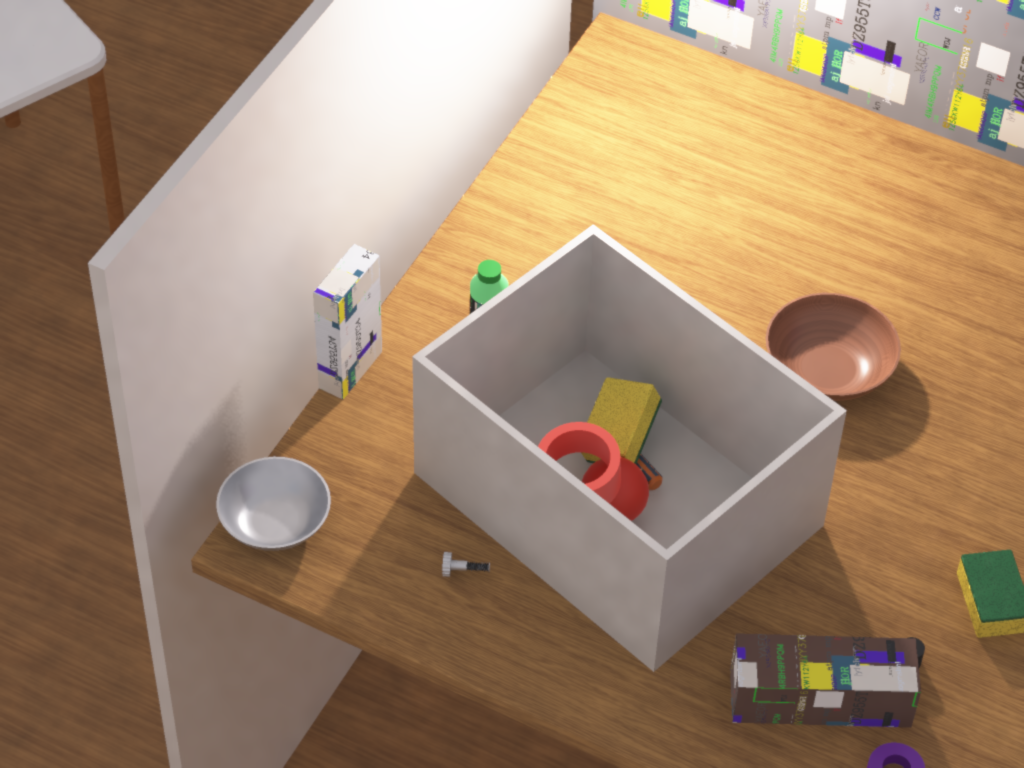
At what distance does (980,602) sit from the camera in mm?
2891

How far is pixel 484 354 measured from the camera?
2.98m

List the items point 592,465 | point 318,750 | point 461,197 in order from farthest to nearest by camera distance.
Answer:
point 318,750 > point 461,197 > point 592,465

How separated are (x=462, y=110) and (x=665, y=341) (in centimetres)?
54.5

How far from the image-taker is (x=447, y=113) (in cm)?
333.0

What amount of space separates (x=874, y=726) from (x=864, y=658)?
0.09m

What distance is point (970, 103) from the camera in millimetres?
3364

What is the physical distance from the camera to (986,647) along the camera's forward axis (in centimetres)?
289.6

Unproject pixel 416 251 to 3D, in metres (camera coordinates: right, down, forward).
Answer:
(-0.131, -0.182, 3.424)

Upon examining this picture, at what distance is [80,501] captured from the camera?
4.06 metres

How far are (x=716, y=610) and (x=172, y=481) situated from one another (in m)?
0.66

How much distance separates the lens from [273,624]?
3.47 meters

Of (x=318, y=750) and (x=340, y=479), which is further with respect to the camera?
(x=318, y=750)

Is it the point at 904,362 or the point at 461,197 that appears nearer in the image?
the point at 904,362

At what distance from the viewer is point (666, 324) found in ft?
9.82

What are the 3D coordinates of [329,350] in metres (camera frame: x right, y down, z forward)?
(-0.223, -0.041, 3.050)

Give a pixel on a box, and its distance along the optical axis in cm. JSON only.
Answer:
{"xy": [348, 321], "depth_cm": 302.1}

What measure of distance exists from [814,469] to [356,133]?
0.70 m
